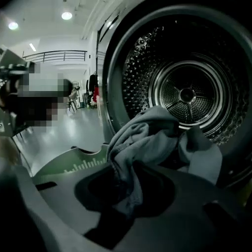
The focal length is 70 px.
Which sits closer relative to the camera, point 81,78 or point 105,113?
point 105,113

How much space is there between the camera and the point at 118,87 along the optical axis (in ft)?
0.944

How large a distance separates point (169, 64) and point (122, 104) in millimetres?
488

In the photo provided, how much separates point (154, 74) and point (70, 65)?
210.26 inches

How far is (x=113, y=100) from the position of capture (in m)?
0.293

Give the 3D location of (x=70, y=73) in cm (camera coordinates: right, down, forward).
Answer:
(-359.1, -335.0, 353.0)

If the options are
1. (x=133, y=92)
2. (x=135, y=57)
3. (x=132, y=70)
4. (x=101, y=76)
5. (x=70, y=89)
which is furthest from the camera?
(x=133, y=92)

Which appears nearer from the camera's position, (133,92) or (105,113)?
(105,113)

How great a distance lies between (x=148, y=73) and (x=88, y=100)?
132.04 inches

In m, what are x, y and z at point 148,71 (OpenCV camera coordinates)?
(0.170, -0.407, 0.461)

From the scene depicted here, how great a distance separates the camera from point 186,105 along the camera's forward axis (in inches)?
16.66

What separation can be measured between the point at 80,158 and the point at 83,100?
4.417m

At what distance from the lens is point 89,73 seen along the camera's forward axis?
3378 millimetres

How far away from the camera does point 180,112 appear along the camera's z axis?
471mm

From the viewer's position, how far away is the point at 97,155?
0.262m

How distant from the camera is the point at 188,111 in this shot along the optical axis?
1.391 ft

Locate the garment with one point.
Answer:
(151, 138)

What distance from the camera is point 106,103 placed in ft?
1.027
